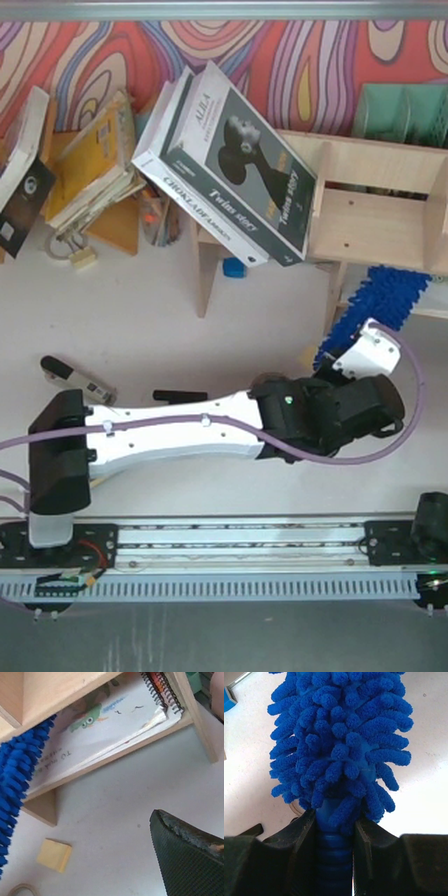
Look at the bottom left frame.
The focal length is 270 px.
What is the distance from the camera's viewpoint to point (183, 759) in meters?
0.497

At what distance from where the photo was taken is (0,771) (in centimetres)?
32.3

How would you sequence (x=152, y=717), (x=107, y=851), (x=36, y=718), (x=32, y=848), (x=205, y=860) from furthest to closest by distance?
1. (x=32, y=848)
2. (x=107, y=851)
3. (x=152, y=717)
4. (x=36, y=718)
5. (x=205, y=860)

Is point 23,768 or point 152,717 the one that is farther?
point 152,717

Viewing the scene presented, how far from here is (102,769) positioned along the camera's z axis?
1.872ft

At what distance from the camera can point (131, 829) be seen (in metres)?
0.478

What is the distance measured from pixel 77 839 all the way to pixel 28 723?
267mm

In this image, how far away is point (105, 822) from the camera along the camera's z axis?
0.507m

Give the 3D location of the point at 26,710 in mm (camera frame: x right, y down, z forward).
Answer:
(-111, -97, 340)

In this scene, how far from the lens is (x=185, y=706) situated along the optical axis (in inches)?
14.85

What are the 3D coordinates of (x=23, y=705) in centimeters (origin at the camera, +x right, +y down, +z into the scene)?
(-11.7, -10.4, 34.7)

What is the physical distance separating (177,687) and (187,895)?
1.055 ft

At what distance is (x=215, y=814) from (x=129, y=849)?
5.60 inches

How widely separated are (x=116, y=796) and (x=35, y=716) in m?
0.250

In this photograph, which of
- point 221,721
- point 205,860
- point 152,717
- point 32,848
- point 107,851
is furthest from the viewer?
point 32,848

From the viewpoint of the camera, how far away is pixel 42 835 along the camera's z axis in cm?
56.2

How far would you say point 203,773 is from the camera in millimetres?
468

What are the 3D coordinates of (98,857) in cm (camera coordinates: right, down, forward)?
(-2.5, 12.9, 48.2)

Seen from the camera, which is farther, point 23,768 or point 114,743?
point 114,743

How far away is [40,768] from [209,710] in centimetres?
33.0

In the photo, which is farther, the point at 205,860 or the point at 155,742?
the point at 155,742

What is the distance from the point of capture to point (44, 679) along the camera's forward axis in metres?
0.351

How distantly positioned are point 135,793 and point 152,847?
0.107 meters
